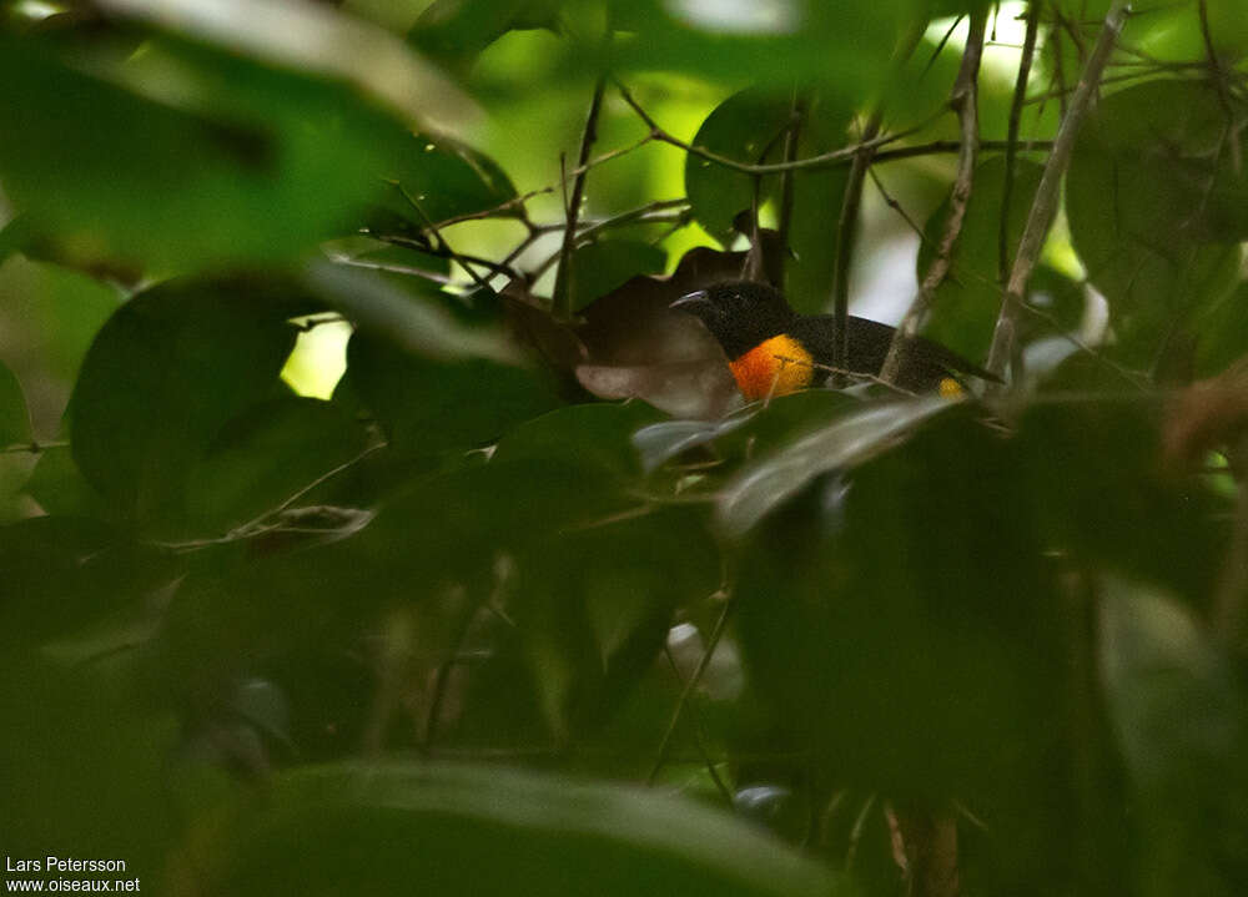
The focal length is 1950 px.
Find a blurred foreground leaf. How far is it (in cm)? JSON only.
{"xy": [175, 386], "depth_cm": 49.7}
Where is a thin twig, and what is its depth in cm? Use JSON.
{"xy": [955, 205], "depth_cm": 57.4}
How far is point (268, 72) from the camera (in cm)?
28.3
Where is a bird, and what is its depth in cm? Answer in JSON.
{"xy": [809, 343], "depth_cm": 78.9}
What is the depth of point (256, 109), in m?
0.28
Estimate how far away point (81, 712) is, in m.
0.30
